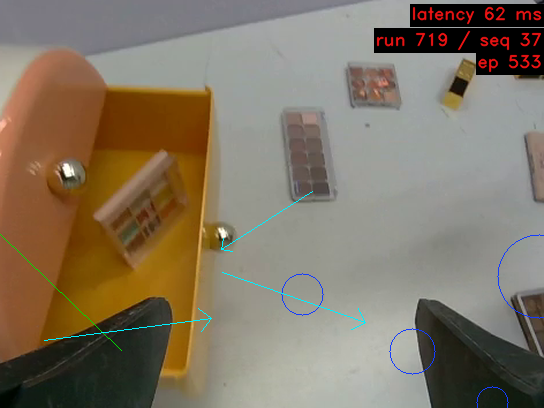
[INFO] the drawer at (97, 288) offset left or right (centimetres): left by 16
